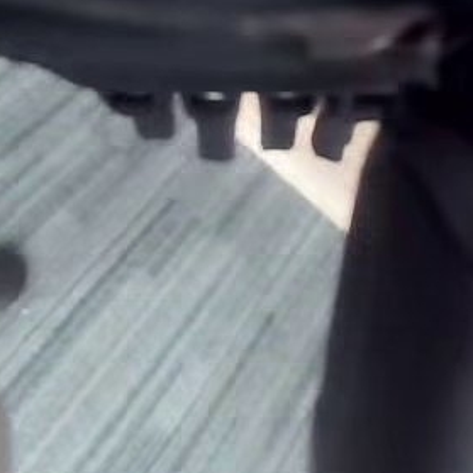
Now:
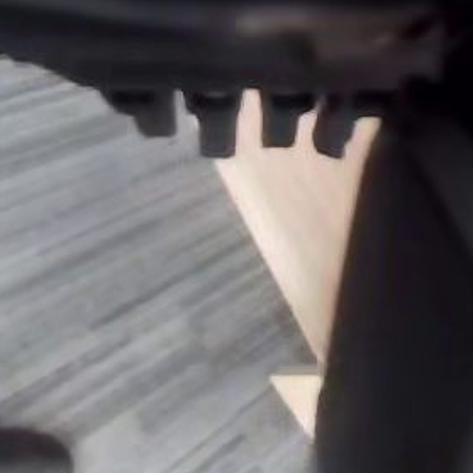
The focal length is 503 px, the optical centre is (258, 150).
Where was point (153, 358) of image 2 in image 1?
[68, 164]
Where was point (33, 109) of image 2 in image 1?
out of view
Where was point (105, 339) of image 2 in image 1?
[16, 161]
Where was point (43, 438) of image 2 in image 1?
out of view
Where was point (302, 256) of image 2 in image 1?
hidden
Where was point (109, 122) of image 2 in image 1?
out of view
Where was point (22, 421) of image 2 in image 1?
out of view
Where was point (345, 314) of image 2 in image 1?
on the gripper
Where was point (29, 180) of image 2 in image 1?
out of view
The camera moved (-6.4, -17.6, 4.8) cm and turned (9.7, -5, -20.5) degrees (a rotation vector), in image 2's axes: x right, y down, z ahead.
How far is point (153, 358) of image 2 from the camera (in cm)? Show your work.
In image 1: (68, 164)
Lens distortion: small
Corrected for the turn = (68, 164) rotated by (-9.7, 5, 20.5) degrees = (107, 188)
Shift in y = 188 − 358 = -170 px
Pixels from centre = 188 − 150 = 38 px
Depth = (focal length × move down − pixels from centre × move ahead) ÷ shift = (503 × (-17.6) − 38 × 4.8) ÷ (-170) = (-8852.8 − 182.4) ÷ (-170) = -9035.2 ÷ (-170) = 53.1 cm
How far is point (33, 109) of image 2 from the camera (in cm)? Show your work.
In image 1: out of view, so can't triangulate
Depth ≈ 57.5 cm
